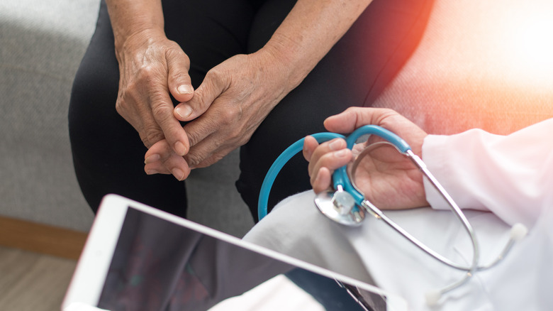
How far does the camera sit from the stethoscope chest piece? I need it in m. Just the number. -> 0.609
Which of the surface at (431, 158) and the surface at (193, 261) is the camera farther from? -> surface at (431, 158)
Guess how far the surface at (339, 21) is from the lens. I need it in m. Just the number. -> 0.765
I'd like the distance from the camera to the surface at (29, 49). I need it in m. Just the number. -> 0.911
